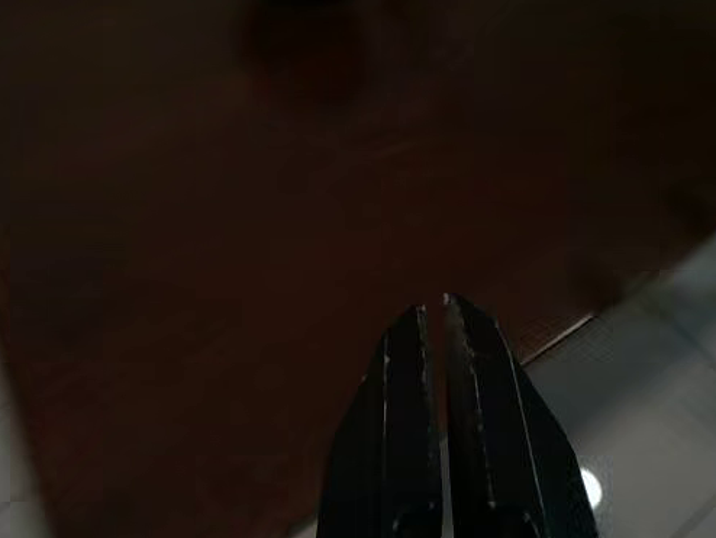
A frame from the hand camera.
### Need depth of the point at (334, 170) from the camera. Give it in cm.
Somewhere near 29.2cm.

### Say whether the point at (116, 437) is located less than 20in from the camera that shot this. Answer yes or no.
Yes.

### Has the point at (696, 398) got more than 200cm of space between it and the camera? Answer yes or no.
No.

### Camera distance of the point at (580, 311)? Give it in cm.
Roughly 24.6cm.

